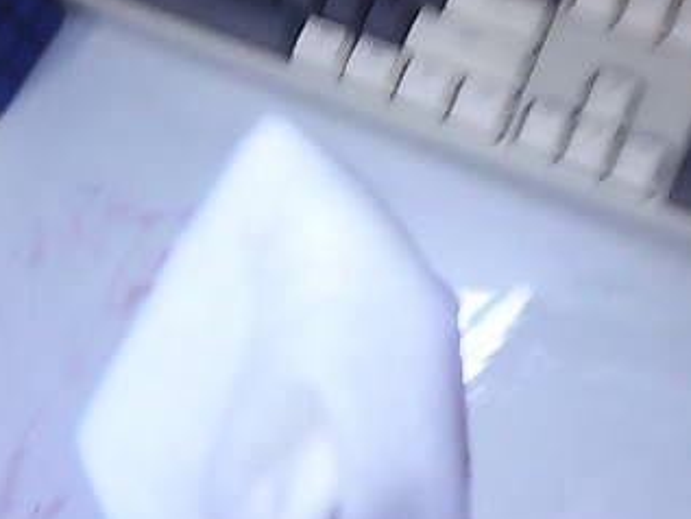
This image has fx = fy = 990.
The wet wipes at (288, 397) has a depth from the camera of 0.105 meters.
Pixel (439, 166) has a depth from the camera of 0.430 meters.
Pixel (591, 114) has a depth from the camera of 0.378 meters.
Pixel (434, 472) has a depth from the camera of 0.108 meters.
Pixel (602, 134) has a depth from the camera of 0.376 meters.
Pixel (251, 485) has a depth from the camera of 0.105 meters.
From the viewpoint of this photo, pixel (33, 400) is 0.435 meters away.
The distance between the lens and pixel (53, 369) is 0.437 meters.
